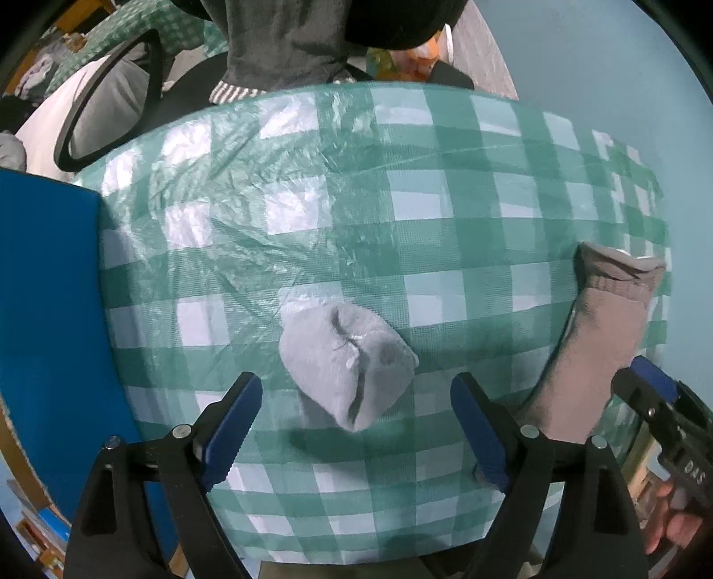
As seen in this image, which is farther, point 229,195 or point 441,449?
point 441,449

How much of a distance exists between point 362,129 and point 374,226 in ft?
0.20

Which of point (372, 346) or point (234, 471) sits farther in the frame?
point (234, 471)

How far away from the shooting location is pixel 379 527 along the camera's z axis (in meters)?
0.17

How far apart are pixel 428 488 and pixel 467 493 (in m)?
0.04

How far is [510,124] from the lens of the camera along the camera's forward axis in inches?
5.50

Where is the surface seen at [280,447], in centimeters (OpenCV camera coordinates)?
(-4.9, 9.6, 15.5)

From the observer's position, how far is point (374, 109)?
0.14 meters

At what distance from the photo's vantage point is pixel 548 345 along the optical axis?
15.7cm

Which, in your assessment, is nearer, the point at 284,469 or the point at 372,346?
the point at 372,346

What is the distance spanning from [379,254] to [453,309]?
53mm

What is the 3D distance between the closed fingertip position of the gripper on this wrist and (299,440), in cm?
6.9

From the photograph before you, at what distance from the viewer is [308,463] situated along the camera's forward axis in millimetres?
157

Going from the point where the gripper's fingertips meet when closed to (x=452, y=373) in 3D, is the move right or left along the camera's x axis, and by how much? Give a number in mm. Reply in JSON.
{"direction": "right", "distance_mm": 59}

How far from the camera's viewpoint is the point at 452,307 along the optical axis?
0.15m

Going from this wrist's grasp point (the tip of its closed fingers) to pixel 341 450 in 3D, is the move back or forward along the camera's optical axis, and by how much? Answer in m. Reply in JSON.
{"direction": "forward", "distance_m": 0.026}

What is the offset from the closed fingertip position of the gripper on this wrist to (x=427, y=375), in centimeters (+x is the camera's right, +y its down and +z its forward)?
(4.3, 0.9, 2.3)

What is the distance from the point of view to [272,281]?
14.4 centimetres

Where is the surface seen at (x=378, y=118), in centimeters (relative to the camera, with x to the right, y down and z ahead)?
(1.4, -10.8, 13.6)

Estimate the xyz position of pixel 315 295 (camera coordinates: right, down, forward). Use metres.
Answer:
(-0.021, -0.003, 0.146)

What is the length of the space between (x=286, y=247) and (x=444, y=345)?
0.344 ft

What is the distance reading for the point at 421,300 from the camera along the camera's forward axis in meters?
0.15

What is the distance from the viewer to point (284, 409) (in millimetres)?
152

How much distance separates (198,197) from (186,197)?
1.0 cm

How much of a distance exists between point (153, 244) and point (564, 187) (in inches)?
11.33
